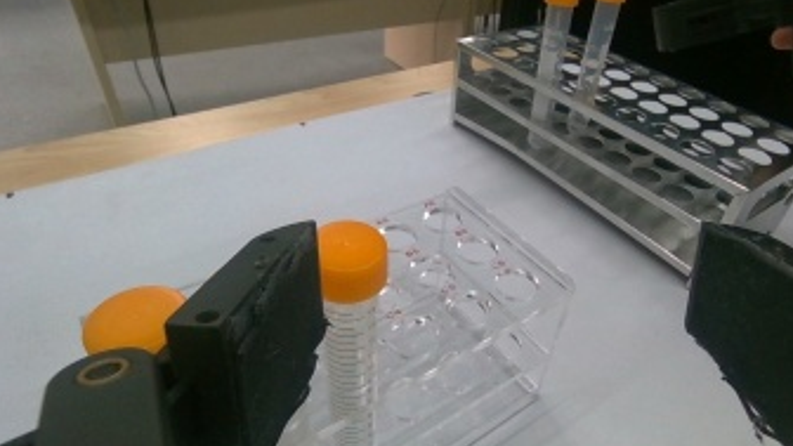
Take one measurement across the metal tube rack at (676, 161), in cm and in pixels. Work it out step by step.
Physical size ≈ 25.1 cm
Edge pixels: (456, 79), (779, 219)
Size in the image = √((779 - 456)² + (219 - 79)²) = 352 px
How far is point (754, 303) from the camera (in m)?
0.082
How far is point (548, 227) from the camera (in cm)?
34.3
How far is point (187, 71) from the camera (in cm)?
206.4
